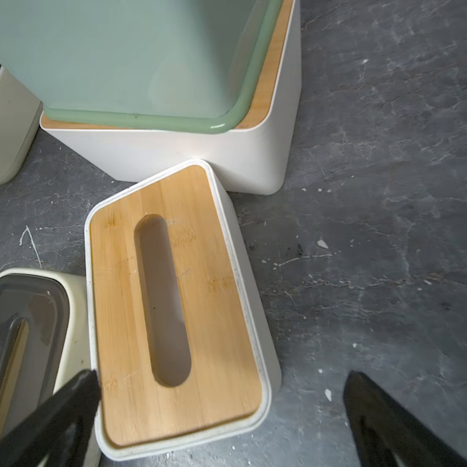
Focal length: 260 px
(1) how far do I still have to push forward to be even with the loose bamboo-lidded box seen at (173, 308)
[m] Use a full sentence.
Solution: Measured along the approach axis, the fingertips are short of the loose bamboo-lidded box seen at (173, 308) by 0.084 m.
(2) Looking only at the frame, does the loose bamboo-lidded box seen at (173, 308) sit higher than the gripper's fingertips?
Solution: Yes.
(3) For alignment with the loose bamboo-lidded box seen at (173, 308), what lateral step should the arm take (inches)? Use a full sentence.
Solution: Lining my fingers up with the loose bamboo-lidded box seen at (173, 308) takes a sideways move of 1.5 in left.
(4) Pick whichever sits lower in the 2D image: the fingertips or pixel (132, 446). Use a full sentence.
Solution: In the 2D image, pixel (132, 446) appears lower than the fingertips.
